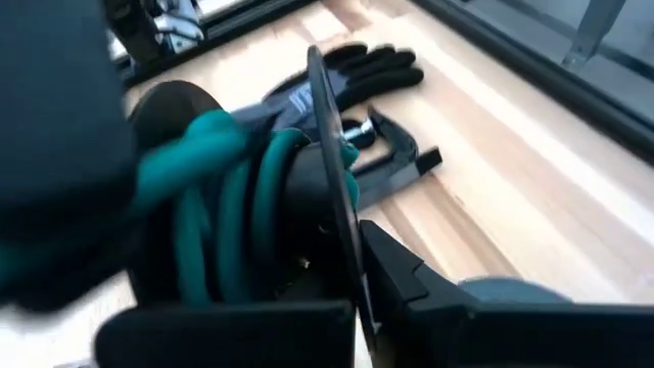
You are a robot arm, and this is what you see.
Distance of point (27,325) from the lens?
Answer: 30.7 cm
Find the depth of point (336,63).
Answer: 38.6 cm
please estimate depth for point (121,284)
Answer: 30.6 cm
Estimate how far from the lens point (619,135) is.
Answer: 26.9 cm
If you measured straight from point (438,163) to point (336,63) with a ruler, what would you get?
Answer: 17.5 cm
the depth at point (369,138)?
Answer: 32.7 cm
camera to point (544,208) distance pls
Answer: 25.6 cm
